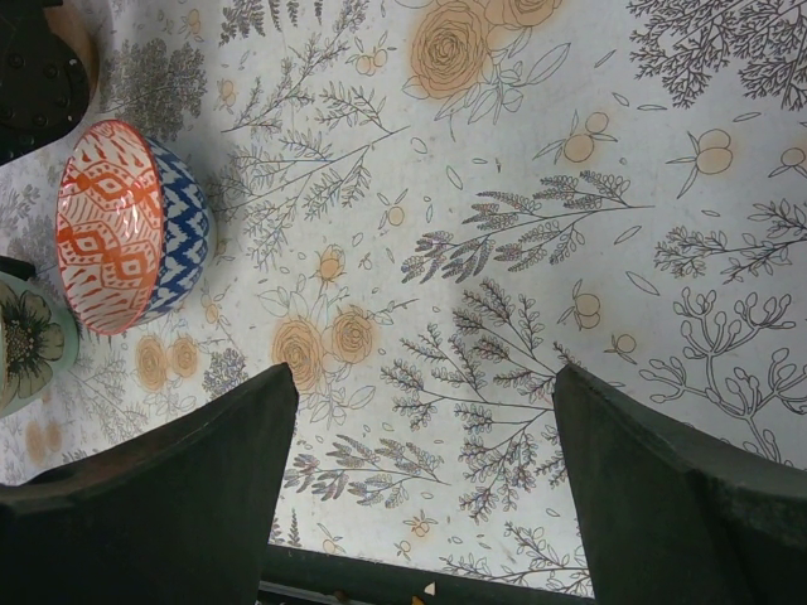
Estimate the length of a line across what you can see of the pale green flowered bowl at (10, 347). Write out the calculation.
True size ≈ 9.7 cm
Edges: (10, 276), (10, 412)
Size in pixels = 412 − 276 = 136 px
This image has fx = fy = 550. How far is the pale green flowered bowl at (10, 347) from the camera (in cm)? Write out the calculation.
Depth = focal length × true size / size in pixels = 550 × 9.7 / 136 = 39.2 cm
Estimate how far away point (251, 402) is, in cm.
11.3
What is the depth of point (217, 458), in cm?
9.5
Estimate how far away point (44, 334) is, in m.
0.394
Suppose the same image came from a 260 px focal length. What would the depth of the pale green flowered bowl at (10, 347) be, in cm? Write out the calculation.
Depth = focal length × true size / size in pixels = 260 × 9.7 / 136 = 18.5 cm
